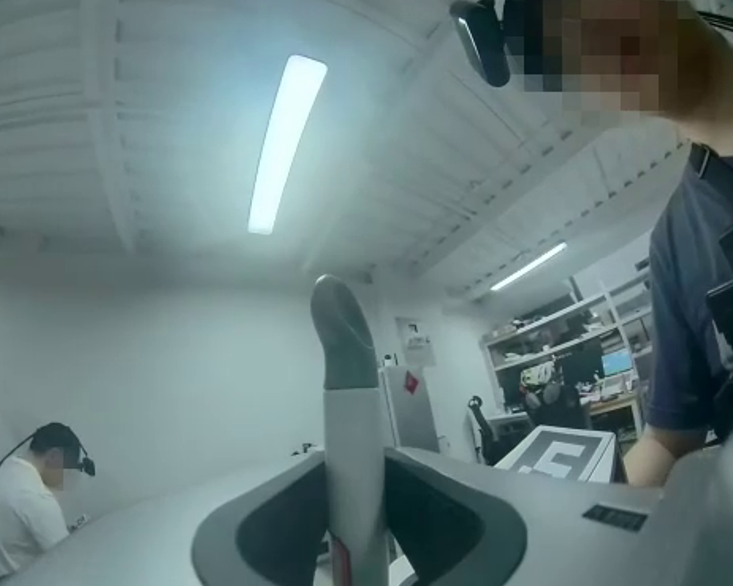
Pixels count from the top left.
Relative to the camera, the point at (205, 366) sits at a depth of 1.6 meters.
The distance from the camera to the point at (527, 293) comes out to 3.8 meters.
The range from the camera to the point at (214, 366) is 1.6 meters.
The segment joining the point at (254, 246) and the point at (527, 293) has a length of 4.3 meters.
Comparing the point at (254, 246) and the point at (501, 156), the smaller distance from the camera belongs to the point at (501, 156).
